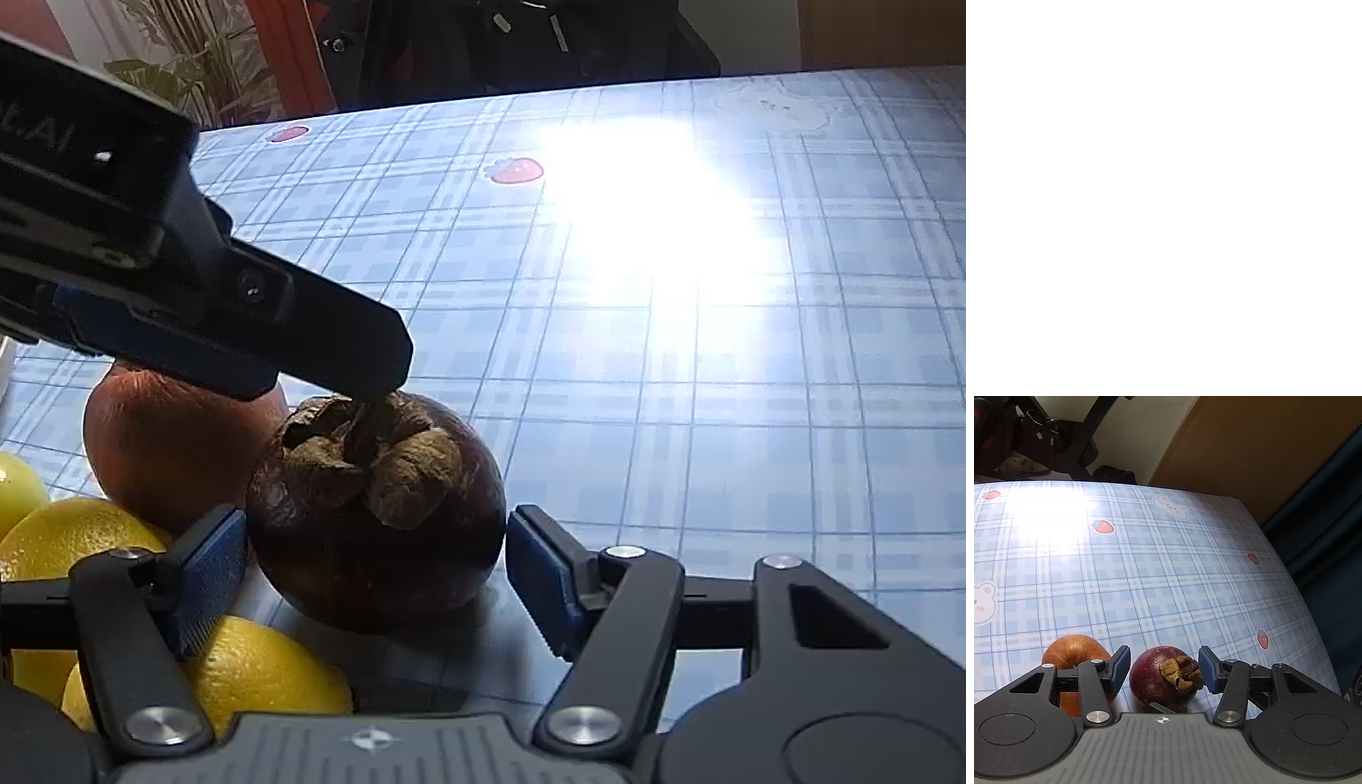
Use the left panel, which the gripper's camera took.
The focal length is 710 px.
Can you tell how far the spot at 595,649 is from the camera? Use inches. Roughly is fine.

3 inches.

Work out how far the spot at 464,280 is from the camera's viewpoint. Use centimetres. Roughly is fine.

28 centimetres.

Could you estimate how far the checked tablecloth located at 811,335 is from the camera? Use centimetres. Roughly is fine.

22 centimetres.

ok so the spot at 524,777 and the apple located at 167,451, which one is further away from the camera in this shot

The apple located at 167,451.

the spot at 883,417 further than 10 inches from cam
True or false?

False.

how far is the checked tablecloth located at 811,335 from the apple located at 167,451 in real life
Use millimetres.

196 millimetres.

